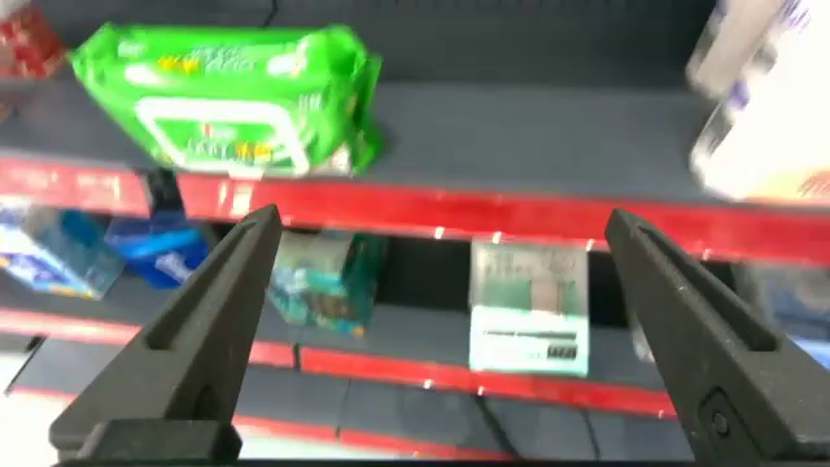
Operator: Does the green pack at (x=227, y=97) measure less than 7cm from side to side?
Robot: no
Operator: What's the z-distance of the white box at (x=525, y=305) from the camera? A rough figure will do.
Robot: That's 0.63m.
